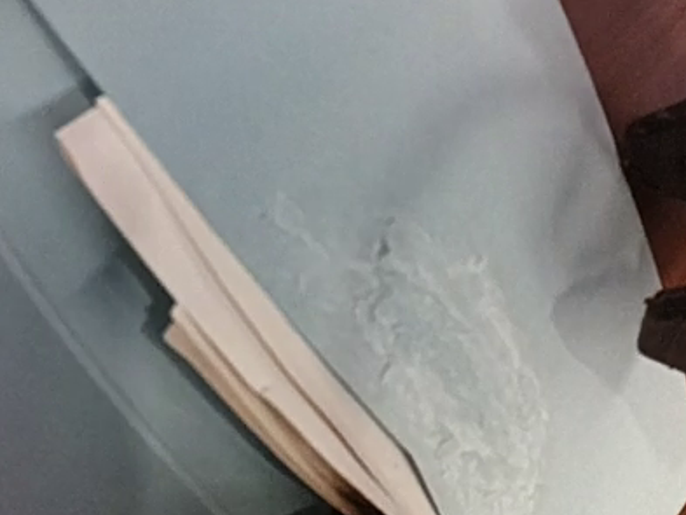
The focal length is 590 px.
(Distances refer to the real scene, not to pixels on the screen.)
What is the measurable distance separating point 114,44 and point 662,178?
0.118 metres

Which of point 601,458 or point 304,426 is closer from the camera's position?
point 304,426

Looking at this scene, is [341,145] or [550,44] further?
[550,44]

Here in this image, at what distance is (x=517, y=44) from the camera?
104mm

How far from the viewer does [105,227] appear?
0.242 feet

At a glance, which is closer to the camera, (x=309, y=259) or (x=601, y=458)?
(x=309, y=259)

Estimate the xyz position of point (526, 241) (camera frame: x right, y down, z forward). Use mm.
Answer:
(35, -3, 109)

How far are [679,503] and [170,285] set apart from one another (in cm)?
17.4

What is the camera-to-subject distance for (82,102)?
0.071 m

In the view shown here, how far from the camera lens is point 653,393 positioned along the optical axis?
0.139 m

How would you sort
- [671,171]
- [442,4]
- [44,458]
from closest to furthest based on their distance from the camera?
1. [44,458]
2. [442,4]
3. [671,171]

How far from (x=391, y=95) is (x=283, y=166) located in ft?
0.073

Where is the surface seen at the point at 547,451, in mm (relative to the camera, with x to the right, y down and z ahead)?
(44, 43, 118)

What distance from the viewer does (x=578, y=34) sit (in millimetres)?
114

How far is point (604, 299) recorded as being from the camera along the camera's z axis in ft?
0.405

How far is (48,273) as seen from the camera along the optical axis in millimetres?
71

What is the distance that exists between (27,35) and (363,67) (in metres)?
0.051

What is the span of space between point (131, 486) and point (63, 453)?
11 millimetres

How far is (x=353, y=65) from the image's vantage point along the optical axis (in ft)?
0.289

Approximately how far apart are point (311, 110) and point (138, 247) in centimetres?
3.2

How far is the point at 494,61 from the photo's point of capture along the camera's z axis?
0.333 ft

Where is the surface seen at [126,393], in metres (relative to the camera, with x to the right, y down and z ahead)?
(-0.030, 0.019, 0.077)

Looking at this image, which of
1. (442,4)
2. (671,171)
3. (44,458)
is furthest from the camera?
(671,171)
